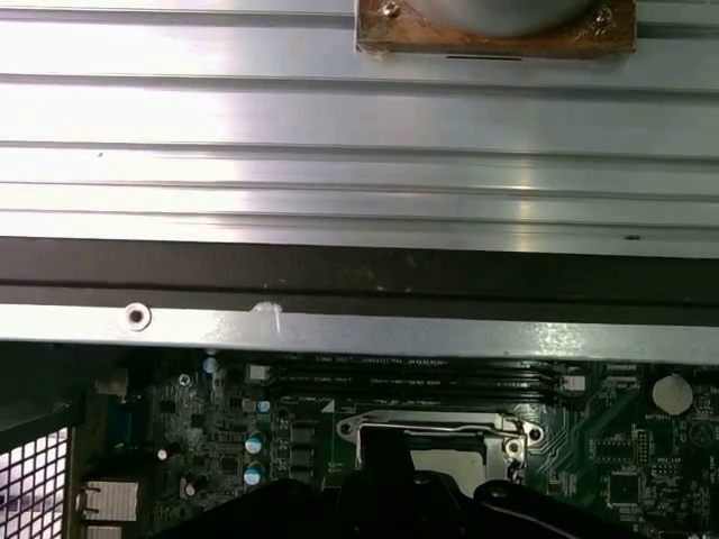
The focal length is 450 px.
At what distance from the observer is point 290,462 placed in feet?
0.715

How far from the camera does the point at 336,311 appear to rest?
3.03 inches

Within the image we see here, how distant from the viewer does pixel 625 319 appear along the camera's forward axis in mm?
76

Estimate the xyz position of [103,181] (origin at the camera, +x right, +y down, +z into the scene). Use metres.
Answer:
(-0.146, -0.054, 0.255)

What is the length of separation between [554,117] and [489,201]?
0.061 meters

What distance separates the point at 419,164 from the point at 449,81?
51 millimetres

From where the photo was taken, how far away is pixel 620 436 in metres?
0.221

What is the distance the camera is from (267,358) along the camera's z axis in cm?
21.5

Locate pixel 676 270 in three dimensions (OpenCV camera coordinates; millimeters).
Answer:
(55, -1, 75)

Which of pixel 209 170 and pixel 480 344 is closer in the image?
pixel 480 344

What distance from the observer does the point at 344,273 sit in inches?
3.00

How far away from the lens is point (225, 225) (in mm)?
257

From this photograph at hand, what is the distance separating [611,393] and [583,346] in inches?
7.00

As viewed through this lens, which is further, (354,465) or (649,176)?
(649,176)

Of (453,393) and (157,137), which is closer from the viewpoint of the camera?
(453,393)

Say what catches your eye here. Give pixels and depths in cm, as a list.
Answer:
- ribbed aluminium table (338, 135): 25.6 cm

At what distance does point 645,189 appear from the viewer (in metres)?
0.258

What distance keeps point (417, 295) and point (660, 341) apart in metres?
0.043
